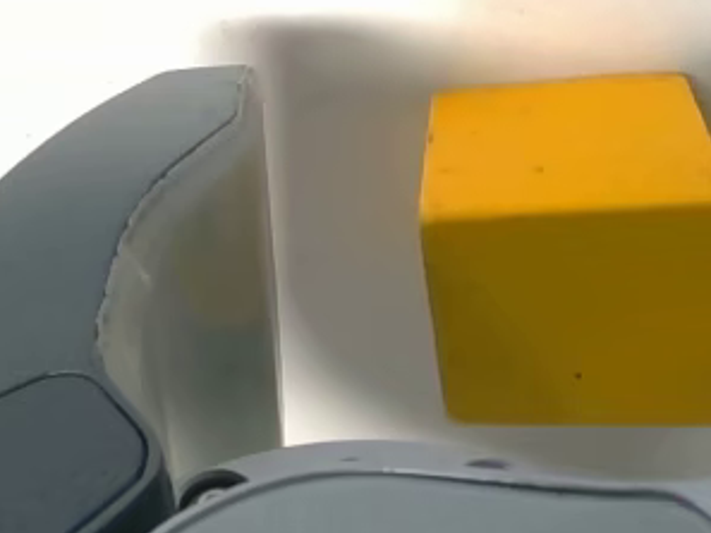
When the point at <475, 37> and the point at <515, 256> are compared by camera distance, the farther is the point at <475, 37>.
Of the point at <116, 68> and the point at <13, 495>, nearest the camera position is the point at <13, 495>.
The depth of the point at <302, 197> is 18.0cm.
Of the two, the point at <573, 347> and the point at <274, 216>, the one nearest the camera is the point at <573, 347>.
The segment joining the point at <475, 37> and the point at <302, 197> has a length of 4.6cm.
